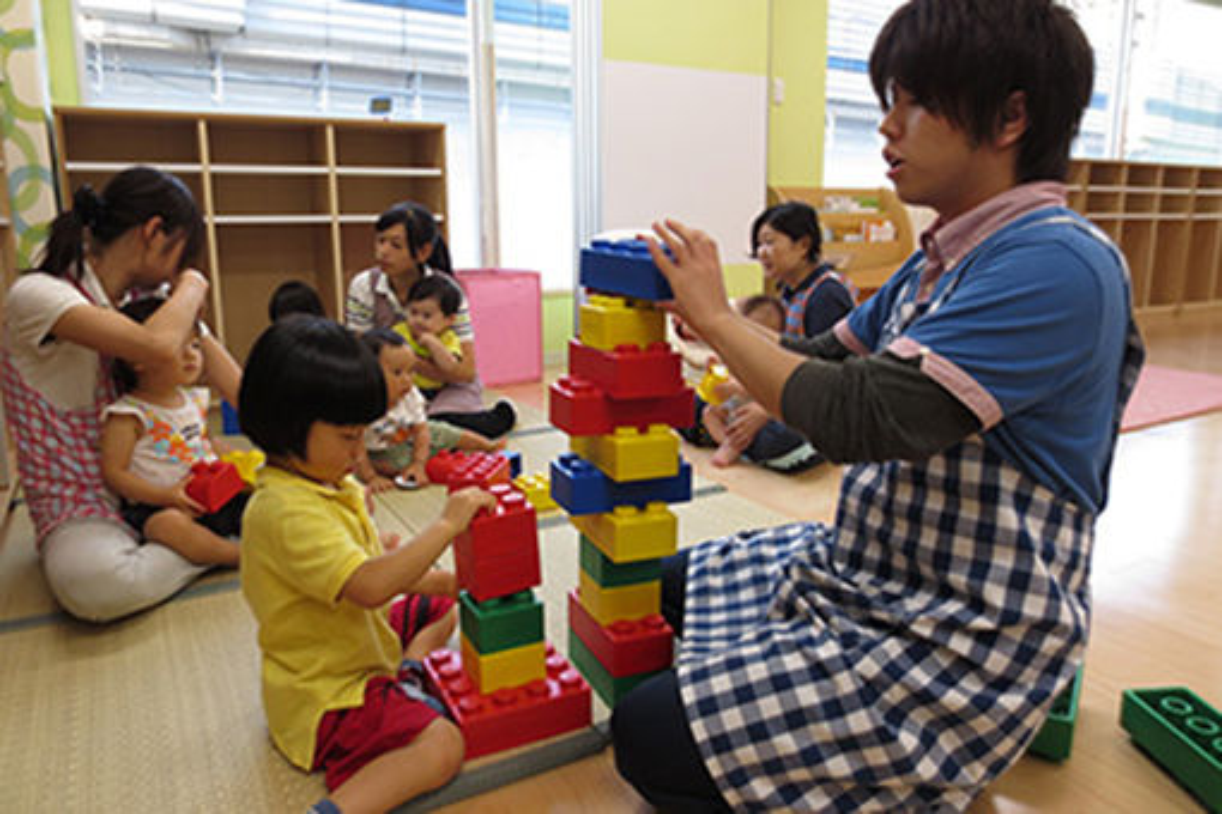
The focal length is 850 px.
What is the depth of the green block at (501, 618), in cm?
125.3
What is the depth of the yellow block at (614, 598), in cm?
135.0
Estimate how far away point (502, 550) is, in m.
1.219
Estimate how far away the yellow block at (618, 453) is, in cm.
126.4
